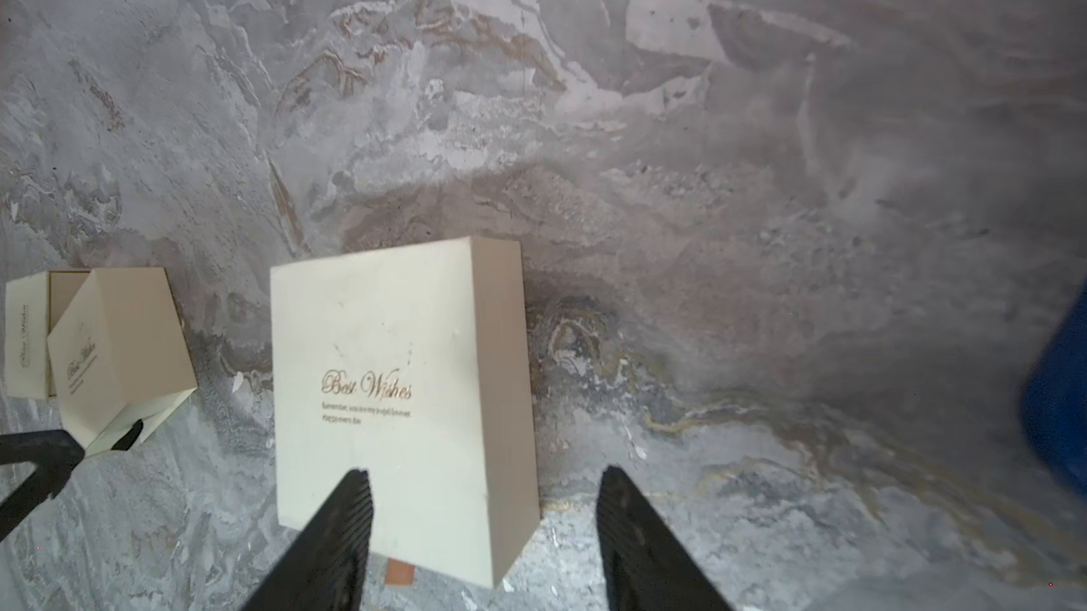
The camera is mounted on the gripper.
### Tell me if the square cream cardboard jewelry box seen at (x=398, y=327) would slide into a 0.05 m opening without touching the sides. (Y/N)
N

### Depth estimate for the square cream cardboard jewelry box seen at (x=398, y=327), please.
about 141 mm

